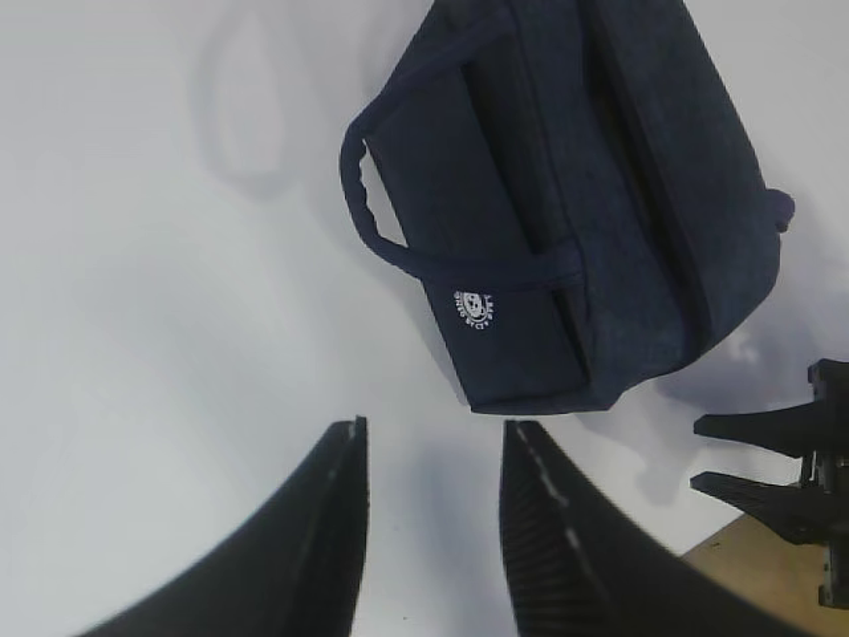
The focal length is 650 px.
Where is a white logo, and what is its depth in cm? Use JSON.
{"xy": [475, 308], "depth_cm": 33.9}
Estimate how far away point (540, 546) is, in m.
0.09
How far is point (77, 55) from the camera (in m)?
0.40
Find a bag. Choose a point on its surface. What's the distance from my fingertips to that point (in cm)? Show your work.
Where the fingertips would meet: at (439, 490), depth: about 12.0 cm
Bag: at (590, 218), depth: about 28.5 cm
Forward = object depth - fingertip depth = 28.5 - 12.0 = 16.5 cm
Right of the fingertips: about 7.0 cm
Down from the fingertips: about -7.0 cm
Distance = sqrt(forward^2 + right^2 + down^2) = sqrt(16.5^2 + 7.0^2 + (-7.0)^2) = 19.2 cm
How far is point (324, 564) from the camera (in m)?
0.08
